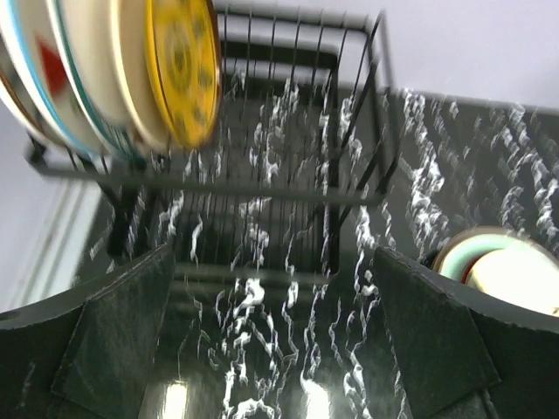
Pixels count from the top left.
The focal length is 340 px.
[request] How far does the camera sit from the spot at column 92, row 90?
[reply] 8.2 inches
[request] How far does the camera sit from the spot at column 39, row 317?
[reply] 2.9 inches
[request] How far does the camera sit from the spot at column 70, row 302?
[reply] 3.3 inches
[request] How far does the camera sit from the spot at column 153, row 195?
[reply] 19.9 inches
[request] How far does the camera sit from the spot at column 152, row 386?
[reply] 15.6 inches
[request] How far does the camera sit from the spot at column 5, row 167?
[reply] 16.1 inches
